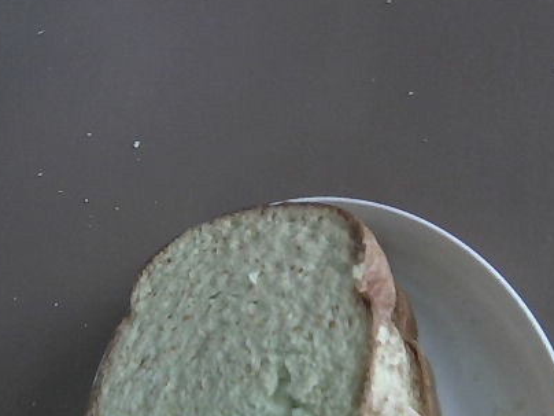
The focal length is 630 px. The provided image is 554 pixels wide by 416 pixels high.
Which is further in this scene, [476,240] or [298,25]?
[298,25]

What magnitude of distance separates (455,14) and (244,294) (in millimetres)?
180

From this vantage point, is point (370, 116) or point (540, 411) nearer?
point (540, 411)

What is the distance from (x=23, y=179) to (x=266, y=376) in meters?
0.264

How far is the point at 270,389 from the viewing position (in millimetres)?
167

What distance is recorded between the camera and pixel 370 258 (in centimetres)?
17.3

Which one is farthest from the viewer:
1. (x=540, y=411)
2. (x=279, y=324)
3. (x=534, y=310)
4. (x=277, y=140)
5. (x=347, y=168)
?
(x=277, y=140)

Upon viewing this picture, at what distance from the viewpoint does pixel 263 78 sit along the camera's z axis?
1.074 ft

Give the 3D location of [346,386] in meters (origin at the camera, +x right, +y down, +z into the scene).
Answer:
(0.017, 0.045, 0.157)

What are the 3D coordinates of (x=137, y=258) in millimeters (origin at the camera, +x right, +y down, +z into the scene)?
(-70, 26, 317)

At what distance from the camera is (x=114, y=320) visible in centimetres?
30.9

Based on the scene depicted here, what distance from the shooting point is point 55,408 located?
303 mm

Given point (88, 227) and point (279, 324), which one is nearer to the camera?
point (279, 324)

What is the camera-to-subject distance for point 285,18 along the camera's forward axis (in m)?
0.337

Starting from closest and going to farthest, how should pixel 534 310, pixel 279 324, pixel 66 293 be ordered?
1. pixel 279 324
2. pixel 534 310
3. pixel 66 293

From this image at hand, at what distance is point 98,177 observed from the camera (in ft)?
1.152

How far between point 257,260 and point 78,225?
0.185 metres

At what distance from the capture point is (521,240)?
0.240 m

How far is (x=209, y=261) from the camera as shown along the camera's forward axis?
0.650ft

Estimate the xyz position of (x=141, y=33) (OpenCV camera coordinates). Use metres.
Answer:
(-0.080, -0.103, 0.382)

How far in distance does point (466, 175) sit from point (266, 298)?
4.69 inches

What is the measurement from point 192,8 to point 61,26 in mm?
105

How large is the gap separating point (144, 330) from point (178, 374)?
0.022m
